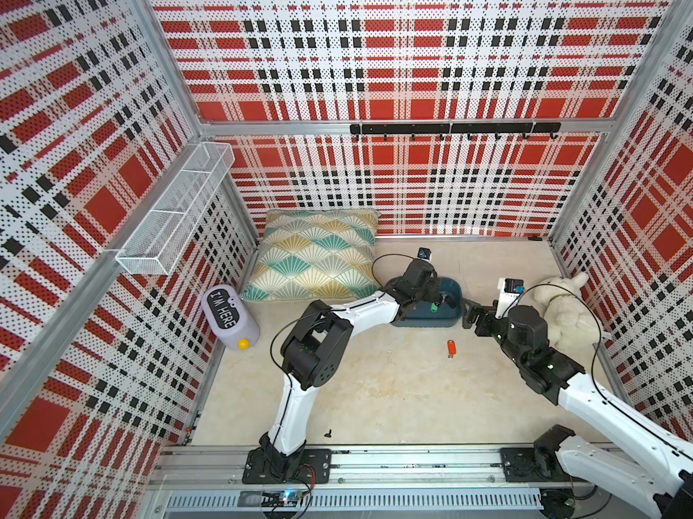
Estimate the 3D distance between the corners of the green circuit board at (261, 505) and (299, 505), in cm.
9.9
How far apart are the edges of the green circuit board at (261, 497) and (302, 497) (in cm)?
11.4
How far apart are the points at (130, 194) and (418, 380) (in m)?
0.830
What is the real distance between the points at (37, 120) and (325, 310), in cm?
55.8
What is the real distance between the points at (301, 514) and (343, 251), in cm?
66.3
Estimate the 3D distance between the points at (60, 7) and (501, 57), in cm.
88.7
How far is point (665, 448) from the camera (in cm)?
43.6
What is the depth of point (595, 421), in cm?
50.6
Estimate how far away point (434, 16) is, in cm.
73.2
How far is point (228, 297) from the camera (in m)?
0.935
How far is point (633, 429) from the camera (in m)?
0.461
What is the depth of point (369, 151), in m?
1.003
